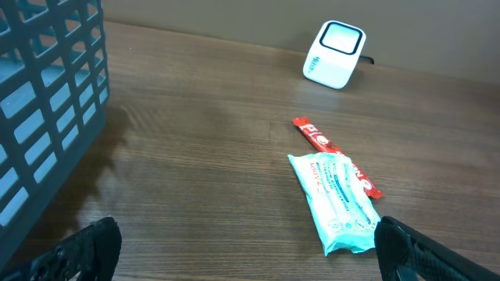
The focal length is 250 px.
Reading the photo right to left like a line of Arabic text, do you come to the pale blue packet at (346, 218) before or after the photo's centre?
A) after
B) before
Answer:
B)
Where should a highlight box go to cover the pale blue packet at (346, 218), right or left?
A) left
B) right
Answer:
B)
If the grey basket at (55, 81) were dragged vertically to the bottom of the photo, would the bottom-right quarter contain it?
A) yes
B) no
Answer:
B)
